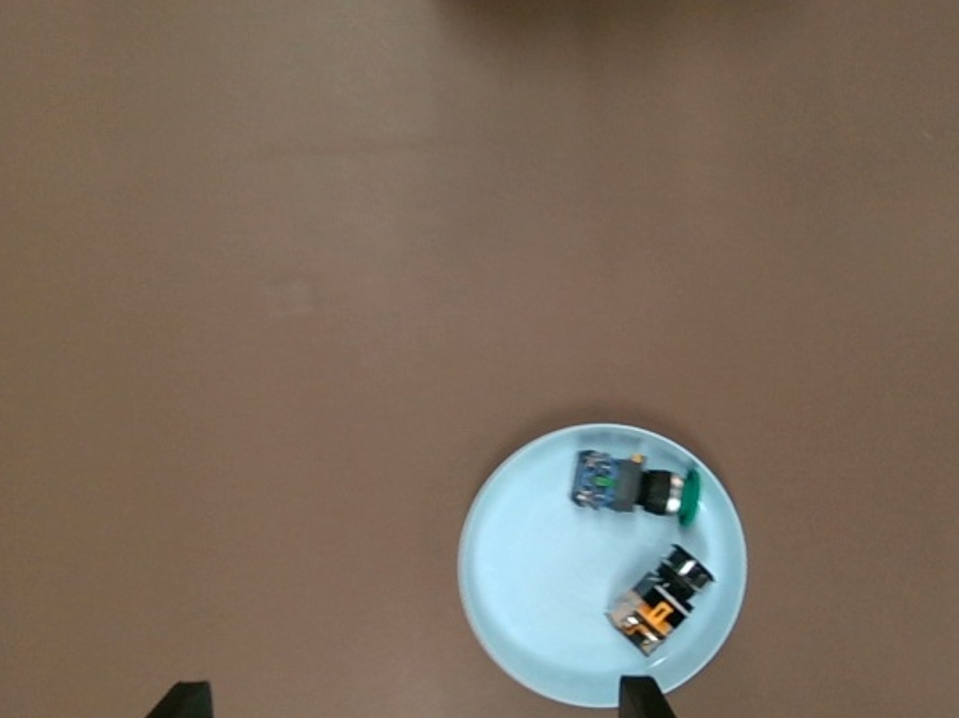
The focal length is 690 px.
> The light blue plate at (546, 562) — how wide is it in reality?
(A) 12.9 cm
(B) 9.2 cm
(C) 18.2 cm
(C)
